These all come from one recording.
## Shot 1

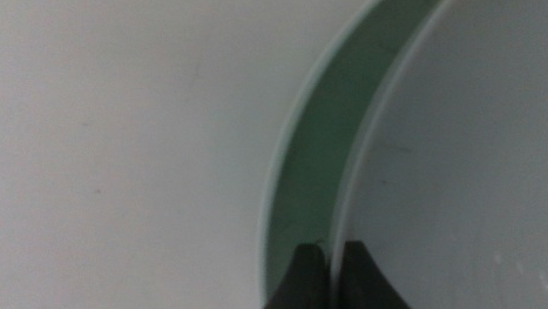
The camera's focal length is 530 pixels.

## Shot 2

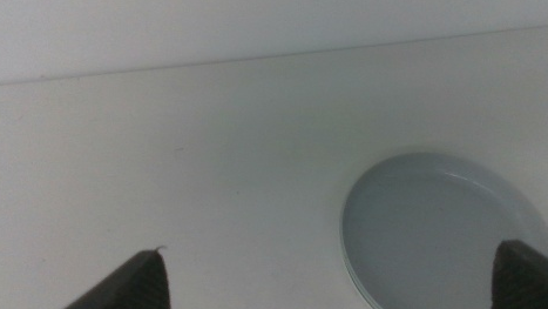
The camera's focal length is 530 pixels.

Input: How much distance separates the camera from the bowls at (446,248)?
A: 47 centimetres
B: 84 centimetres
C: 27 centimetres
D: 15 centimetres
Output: A: 47 centimetres
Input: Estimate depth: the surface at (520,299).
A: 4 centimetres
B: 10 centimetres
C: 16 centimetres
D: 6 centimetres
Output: B: 10 centimetres
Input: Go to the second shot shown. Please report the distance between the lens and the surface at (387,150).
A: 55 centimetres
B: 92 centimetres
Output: A: 55 centimetres
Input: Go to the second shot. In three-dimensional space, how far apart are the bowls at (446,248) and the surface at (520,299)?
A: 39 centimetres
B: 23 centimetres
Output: A: 39 centimetres
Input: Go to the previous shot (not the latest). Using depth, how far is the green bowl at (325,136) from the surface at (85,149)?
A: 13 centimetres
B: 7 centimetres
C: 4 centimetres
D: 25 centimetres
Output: B: 7 centimetres
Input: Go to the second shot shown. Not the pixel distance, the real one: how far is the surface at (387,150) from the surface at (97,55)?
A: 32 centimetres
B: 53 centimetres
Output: A: 32 centimetres
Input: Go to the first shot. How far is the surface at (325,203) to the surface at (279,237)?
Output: 2 centimetres.
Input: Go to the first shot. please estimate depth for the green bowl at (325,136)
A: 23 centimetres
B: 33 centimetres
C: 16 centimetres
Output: C: 16 centimetres
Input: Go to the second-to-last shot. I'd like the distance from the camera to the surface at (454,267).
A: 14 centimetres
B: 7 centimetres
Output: A: 14 centimetres
